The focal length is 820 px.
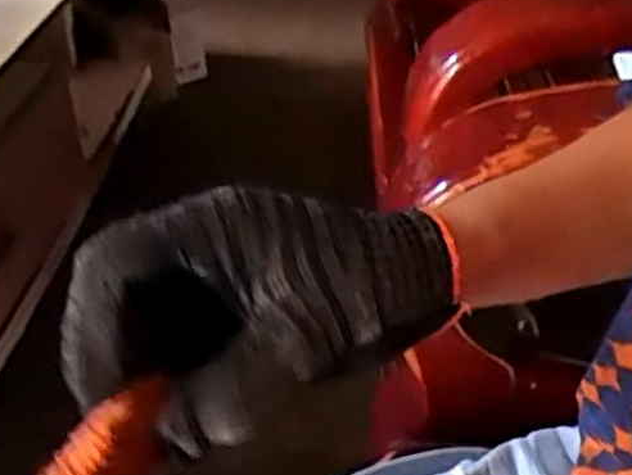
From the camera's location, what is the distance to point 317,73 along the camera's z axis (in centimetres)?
183.3

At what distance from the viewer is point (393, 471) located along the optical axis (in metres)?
0.454

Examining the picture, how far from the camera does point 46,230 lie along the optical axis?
1.094m

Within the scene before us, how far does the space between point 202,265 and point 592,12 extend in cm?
42.4

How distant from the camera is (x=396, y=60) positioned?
3.876ft

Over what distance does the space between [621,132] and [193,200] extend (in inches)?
7.93

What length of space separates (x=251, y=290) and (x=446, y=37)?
1.340ft

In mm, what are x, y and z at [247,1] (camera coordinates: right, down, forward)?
(-163, -586, 2046)

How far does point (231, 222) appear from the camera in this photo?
0.916ft

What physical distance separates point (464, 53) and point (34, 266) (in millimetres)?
676

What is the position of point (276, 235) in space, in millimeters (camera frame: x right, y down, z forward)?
(-12, -1, 280)

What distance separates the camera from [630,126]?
0.369 metres

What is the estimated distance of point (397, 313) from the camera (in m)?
0.284

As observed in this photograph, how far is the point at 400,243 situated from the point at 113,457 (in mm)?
115

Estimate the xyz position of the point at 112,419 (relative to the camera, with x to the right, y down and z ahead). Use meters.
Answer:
(-0.060, 0.055, 0.264)

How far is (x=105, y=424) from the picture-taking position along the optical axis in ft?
0.863

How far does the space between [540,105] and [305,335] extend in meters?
0.295

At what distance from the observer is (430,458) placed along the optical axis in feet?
1.537
